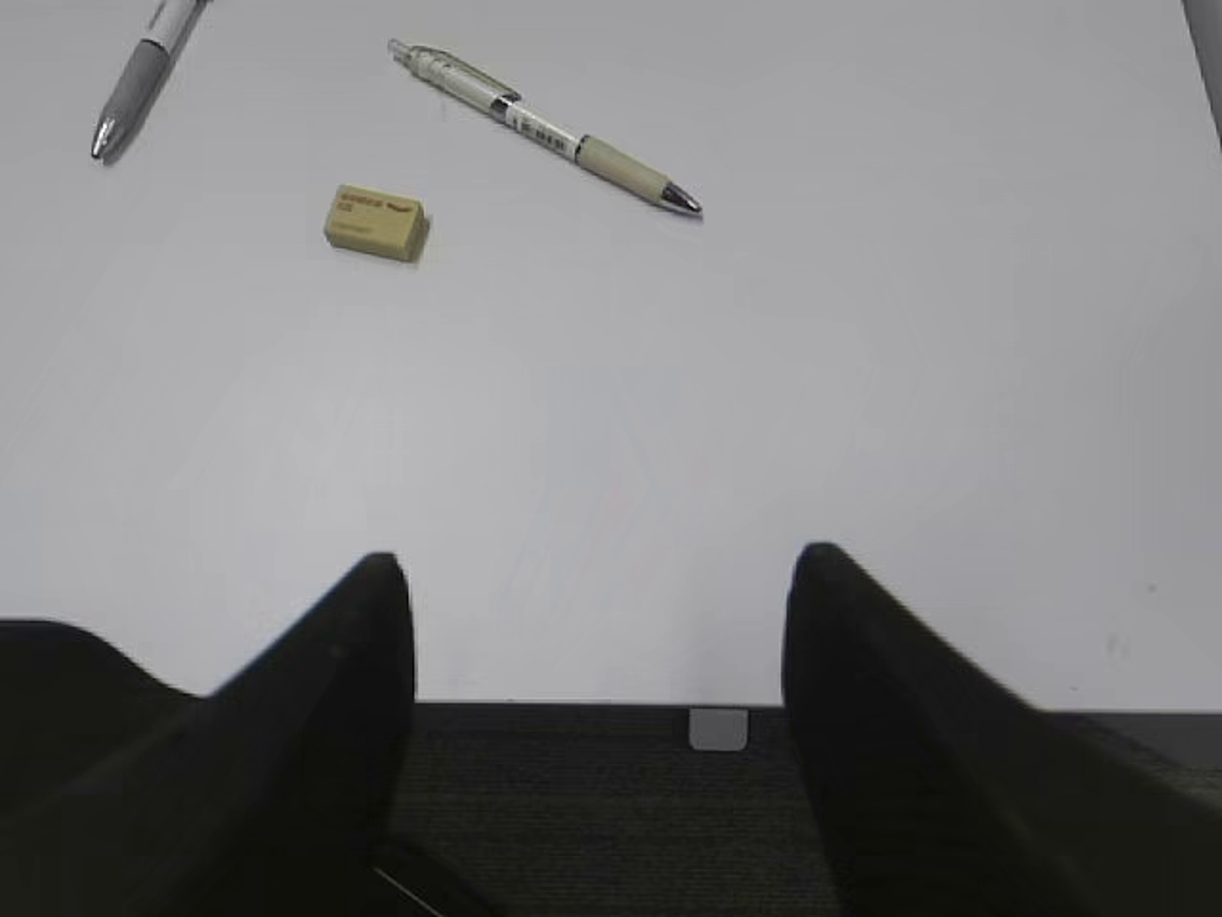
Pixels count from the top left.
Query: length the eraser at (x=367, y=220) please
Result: Approximately 1.3 inches.
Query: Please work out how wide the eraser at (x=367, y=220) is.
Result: Approximately 0.9 inches.
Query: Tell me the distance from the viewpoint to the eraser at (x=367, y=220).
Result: Approximately 13.8 inches.
